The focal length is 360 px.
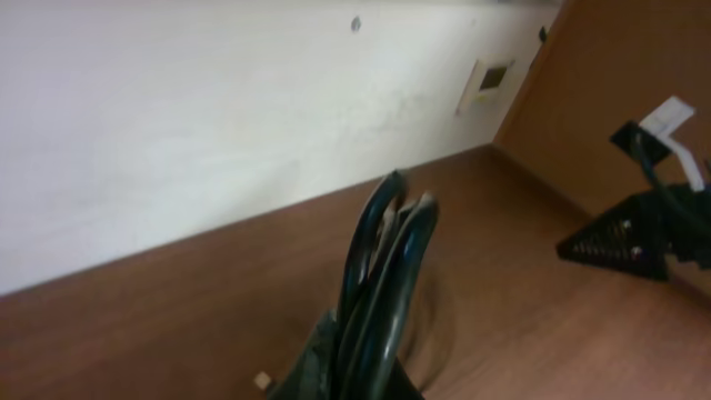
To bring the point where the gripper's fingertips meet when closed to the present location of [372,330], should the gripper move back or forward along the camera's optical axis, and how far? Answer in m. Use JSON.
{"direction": "back", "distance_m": 0.025}

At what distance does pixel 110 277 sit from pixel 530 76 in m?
0.990

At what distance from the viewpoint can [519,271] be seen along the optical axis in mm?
683

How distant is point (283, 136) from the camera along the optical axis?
57.9 cm

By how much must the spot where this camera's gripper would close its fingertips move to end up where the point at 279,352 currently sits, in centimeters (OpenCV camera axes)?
(-10.3, 17.1, 38.8)

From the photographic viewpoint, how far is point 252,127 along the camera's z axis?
53.4cm

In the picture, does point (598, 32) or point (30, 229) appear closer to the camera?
point (30, 229)

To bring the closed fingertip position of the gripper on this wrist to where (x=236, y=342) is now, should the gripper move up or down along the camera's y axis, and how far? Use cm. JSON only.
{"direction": "down", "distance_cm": 15.7}

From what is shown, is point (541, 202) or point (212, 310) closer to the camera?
point (212, 310)

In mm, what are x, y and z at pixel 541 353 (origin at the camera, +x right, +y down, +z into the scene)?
(290, 240, 560)

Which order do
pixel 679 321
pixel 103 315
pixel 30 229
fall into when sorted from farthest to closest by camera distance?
pixel 679 321, pixel 103 315, pixel 30 229

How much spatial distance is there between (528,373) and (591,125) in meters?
0.611

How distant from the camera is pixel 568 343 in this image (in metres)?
0.583

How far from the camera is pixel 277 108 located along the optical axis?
539 millimetres

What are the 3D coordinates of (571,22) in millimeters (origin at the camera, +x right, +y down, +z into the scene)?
(495, -410, 821)

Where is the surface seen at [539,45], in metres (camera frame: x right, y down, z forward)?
(0.439, -0.374, 0.859)

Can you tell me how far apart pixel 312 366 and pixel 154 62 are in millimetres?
444

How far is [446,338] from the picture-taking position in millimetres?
547

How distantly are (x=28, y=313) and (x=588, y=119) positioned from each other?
1.095 metres

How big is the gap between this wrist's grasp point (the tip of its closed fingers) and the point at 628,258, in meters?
0.286

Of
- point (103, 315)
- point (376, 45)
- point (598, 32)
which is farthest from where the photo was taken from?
point (598, 32)

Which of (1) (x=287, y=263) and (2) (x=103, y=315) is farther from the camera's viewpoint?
(1) (x=287, y=263)

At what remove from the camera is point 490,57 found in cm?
77.2

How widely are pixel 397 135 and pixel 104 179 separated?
1.695ft

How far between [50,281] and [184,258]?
17.1cm

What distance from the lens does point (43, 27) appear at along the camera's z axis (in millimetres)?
332

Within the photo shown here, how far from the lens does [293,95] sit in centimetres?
54.1
